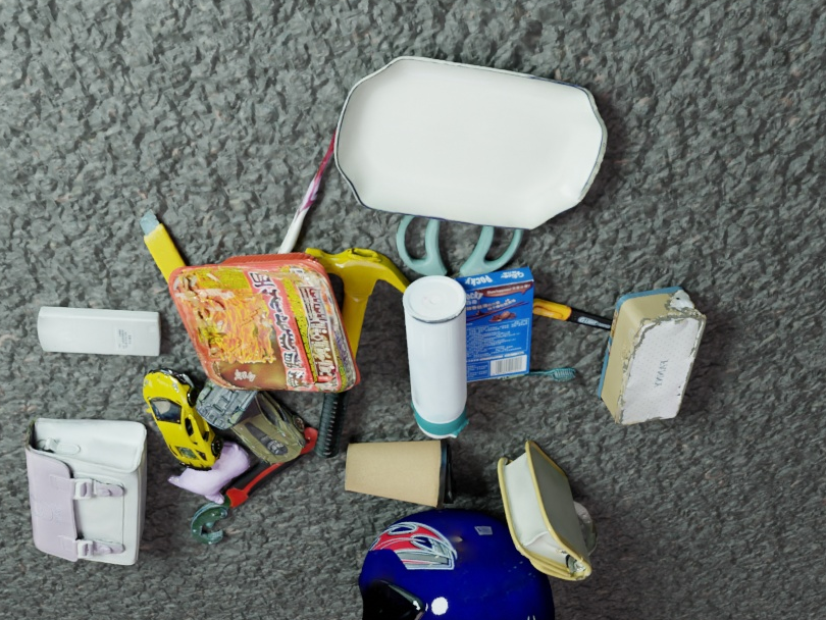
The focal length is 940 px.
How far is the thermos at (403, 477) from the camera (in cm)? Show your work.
Edges: (345, 473), (450, 473)
True size across the line of sight ≈ 13.5 cm
Size in the image = 450 - 345 = 105 px
Distance from the camera = focal length × true size / size in the image = 940 × 13.5 / 105 = 120.9 cm
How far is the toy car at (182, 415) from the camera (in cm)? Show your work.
Edges: (157, 368), (207, 469)
True size across the line of sight ≈ 13.6 cm
Size in the image = √((207 - 157)² + (469 - 368)²) = 113 px
Distance from the camera = focal length × true size / size in the image = 940 × 13.6 / 113 = 113.1 cm
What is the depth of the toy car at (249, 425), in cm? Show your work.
Edges: (205, 384), (302, 453)
True size across the line of sight ≈ 14.6 cm
Size in the image = √((302 - 205)² + (453 - 384)²) = 119 px
Distance from the camera = focal length × true size / size in the image = 940 × 14.6 / 119 = 115.3 cm
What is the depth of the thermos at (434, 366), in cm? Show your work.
Edges: (434, 276), (436, 438)
True size across the line of sight ≈ 18.4 cm
Size in the image = √((436 - 434)² + (438 - 276)²) = 162 px
Distance from the camera = focal length × true size / size in the image = 940 × 18.4 / 162 = 106.8 cm
